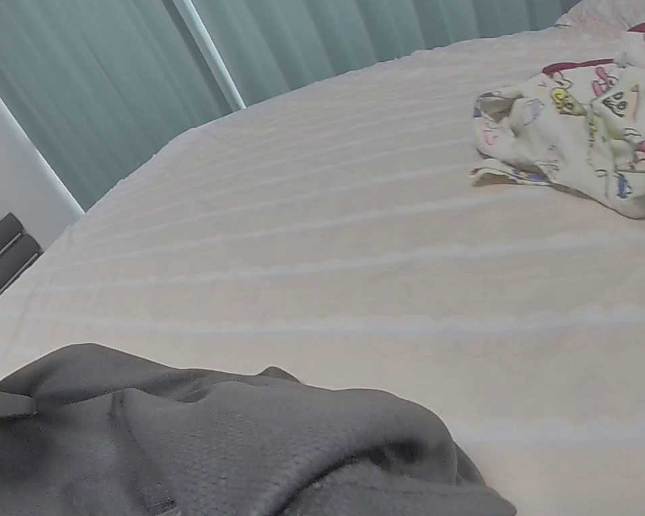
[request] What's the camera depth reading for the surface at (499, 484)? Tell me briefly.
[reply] 150 mm from the camera.
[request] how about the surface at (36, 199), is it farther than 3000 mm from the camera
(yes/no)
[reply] No.
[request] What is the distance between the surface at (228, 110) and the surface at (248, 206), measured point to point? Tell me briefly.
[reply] About 1321 mm, straight-line.
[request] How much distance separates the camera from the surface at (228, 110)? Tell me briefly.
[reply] Looks like 1615 mm.
